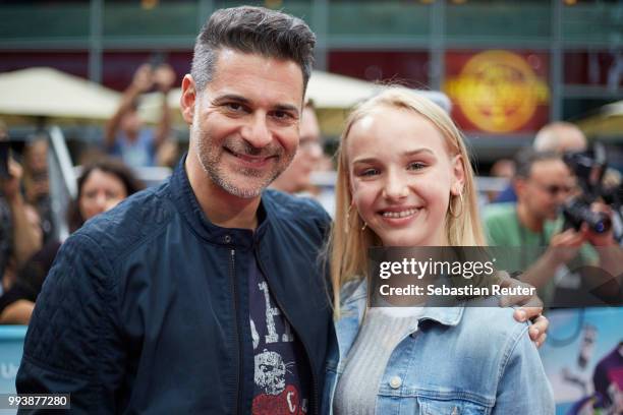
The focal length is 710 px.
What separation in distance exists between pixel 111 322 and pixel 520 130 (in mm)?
9279

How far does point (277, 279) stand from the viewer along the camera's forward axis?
1788 millimetres

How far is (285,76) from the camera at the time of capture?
67.3 inches

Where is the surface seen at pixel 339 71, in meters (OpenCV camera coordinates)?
(0.40, -1.96, 10.20)

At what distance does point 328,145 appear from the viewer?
27.0 feet

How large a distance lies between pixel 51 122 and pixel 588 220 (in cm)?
607

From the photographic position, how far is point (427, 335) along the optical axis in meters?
1.69

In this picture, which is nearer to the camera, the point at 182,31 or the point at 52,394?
the point at 52,394

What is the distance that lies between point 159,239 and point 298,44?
58cm

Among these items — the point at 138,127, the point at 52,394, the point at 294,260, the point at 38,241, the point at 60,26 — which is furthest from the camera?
the point at 60,26

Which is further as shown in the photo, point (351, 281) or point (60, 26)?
point (60, 26)

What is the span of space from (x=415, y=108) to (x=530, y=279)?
506 millimetres

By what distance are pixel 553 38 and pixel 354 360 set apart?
670 cm

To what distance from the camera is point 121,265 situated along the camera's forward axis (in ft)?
5.22

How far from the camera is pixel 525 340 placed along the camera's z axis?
157 centimetres

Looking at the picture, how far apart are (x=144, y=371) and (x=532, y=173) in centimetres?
285

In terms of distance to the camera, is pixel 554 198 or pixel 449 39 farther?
pixel 449 39

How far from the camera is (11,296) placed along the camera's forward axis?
2473 millimetres

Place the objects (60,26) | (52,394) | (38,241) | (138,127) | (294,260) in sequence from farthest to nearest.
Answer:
1. (60,26)
2. (138,127)
3. (38,241)
4. (294,260)
5. (52,394)

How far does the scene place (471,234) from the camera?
181cm

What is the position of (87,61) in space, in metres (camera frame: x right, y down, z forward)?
(-3.22, -2.10, 10.15)

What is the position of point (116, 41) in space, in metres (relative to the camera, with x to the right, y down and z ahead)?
(-2.74, -2.34, 9.96)

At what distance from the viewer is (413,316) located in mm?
1720
